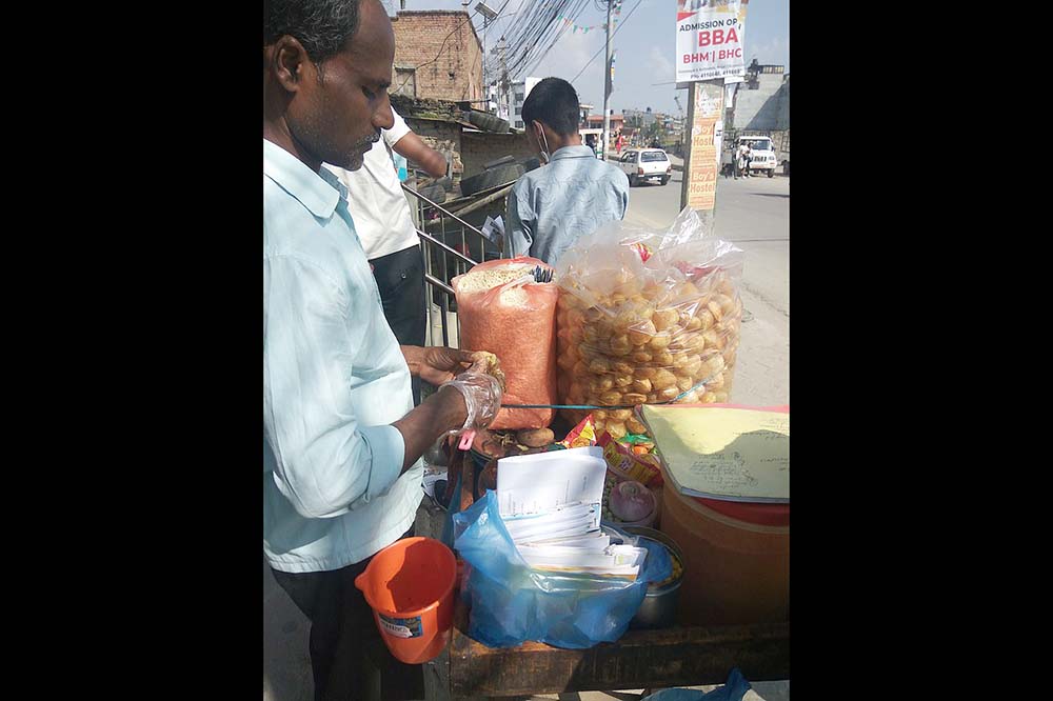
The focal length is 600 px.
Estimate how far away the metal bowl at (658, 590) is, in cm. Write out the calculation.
Edge pixels: (648, 527), (657, 628)
Physical size: about 18.1 cm
Apparent size = sqrt((657 - 648)^2 + (628 - 527)^2) = 101 px
Depth = focal length * physical size / apparent size = 600 * 18.1 / 101 = 107.5 cm
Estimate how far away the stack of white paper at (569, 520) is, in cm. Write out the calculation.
Edge pixels: (516, 549), (644, 549)
Physical size: about 23.6 cm
Apparent size = 644 - 516 = 128 px
Depth = focal length * physical size / apparent size = 600 * 23.6 / 128 = 110.6 cm
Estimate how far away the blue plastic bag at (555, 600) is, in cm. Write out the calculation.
Edge pixels: (460, 559), (669, 559)
Physical size: about 35.0 cm
Apparent size = 669 - 460 = 209 px
Depth = focal length * physical size / apparent size = 600 * 35.0 / 209 = 100.5 cm
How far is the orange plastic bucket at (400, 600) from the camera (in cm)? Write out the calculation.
Edge pixels: (411, 536), (411, 664)
Physical size: about 23.1 cm
Apparent size = 664 - 536 = 128 px
Depth = focal length * physical size / apparent size = 600 * 23.1 / 128 = 108.3 cm
